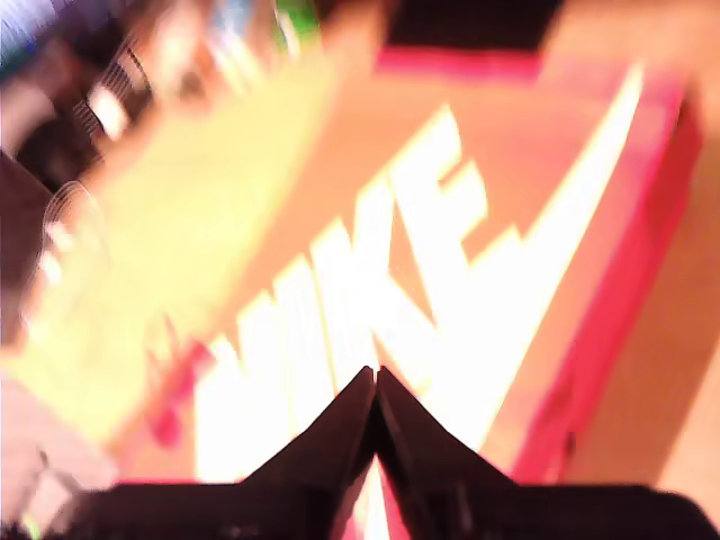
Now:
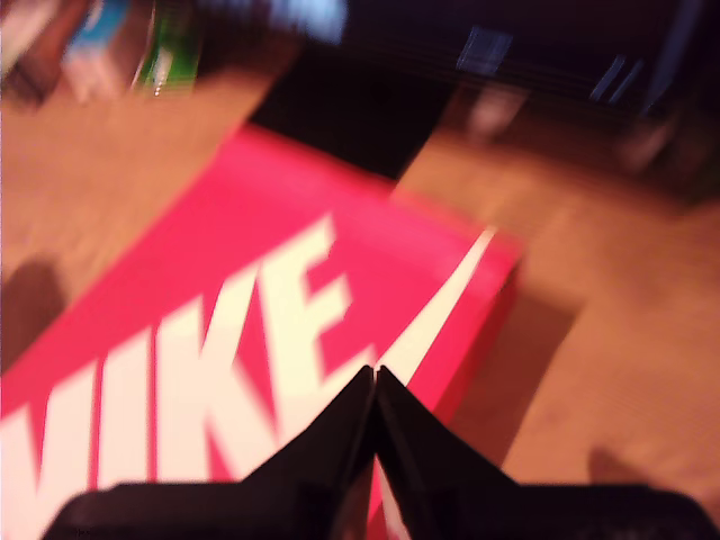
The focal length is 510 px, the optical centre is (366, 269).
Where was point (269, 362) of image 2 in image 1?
[417, 266]
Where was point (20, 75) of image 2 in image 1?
[189, 91]
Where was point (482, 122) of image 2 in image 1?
out of view
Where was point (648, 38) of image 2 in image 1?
out of view
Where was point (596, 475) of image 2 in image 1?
out of view
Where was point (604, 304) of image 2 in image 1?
out of view
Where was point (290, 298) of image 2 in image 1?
[427, 202]
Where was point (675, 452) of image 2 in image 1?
out of view
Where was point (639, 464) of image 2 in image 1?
out of view
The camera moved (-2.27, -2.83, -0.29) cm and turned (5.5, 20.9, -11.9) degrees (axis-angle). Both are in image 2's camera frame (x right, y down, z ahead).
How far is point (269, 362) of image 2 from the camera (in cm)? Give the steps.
Same point in image 1: (417, 266)
Lens distortion: small
Without the rotation = (417, 266) rotated by (-5.5, -20.9, 11.9) degrees = (223, 307)
Parallax in y = 307 - 362 = -55 px
Pixels from centre = 307 - 269 = 38 px
Depth = (focal length × move down - pixels from centre × move ahead) / parallax = (510 × (-2.83) - 38 × (-0.29)) / (-55) = (-1443.3 - (-11.02)) / (-55) = -1432.28 / (-55) = 26.0 cm
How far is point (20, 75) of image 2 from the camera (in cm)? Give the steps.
Same point in image 1: (189, 91)
Lens distortion: small
Without the rotation = (189, 91) rotated by (-5.5, -20.9, 11.9) degrees = (-1, 54)
Parallax in x = -1 - 20 = -21 px
Pixels from centre = -1 - 366 = -367 px
Depth = (focal length × move right - pixels from centre × move ahead) / parallax = (510 × (-2.27) - (-367) × (-0.29)) / (-21) = (-1157.7 - 106.43) / (-21) = -1264.13 / (-21) = 60.2 cm
